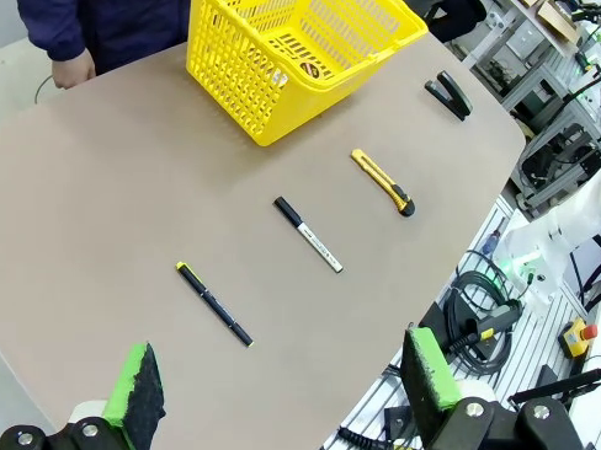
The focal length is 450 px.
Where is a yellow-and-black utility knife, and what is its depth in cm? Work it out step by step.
Pixel: (384, 181)
Opposite edges: (356, 149), (412, 214)
Size in pixels = √((412 − 356)² + (214 − 149)²) = 86 px
True size ≈ 14.5 cm
Depth = focal length × true size / size in pixels = 450 × 14.5 / 86 = 75.9 cm
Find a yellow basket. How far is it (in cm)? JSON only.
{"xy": [339, 14], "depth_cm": 76.0}
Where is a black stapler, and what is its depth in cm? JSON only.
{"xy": [453, 94], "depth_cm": 89.5}
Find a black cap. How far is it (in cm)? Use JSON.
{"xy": [287, 210], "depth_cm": 62.8}
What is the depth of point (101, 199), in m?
0.548
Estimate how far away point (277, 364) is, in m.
0.526
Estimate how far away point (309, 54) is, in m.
0.818
